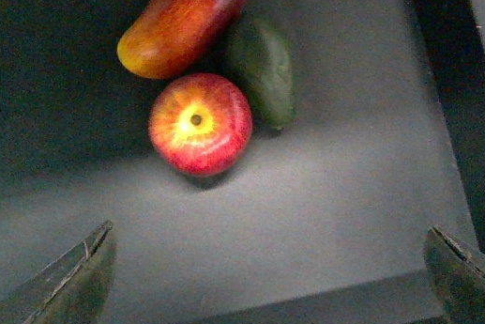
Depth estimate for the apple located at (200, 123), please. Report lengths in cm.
25 centimeters.
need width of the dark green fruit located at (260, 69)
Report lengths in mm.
46 millimeters.
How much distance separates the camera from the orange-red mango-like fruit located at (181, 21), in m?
0.28 meters.
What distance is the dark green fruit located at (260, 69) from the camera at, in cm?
28 centimeters.
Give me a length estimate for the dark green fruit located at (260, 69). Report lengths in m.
0.08 meters.
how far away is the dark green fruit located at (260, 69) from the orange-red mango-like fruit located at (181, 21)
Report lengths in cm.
7 centimeters.
